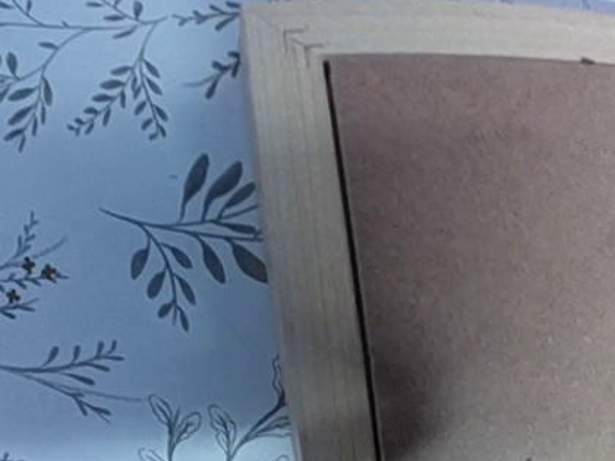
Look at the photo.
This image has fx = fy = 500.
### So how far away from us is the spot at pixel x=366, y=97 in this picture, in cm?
11.8 cm.

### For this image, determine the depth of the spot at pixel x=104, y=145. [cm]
13.1 cm.

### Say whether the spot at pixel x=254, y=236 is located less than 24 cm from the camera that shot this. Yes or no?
Yes.

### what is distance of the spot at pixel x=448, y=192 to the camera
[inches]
4.6 in.

